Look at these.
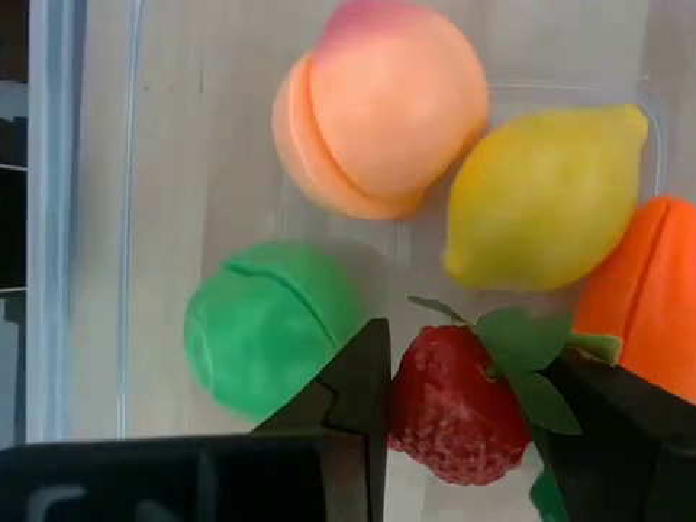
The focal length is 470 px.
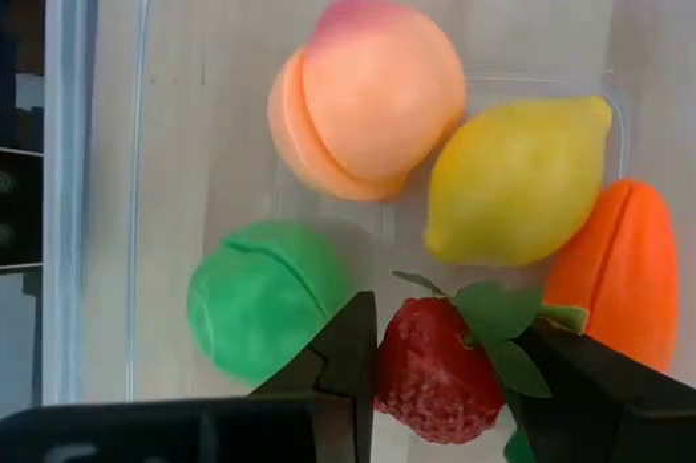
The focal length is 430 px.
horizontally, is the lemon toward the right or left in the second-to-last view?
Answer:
right
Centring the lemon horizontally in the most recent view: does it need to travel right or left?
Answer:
left
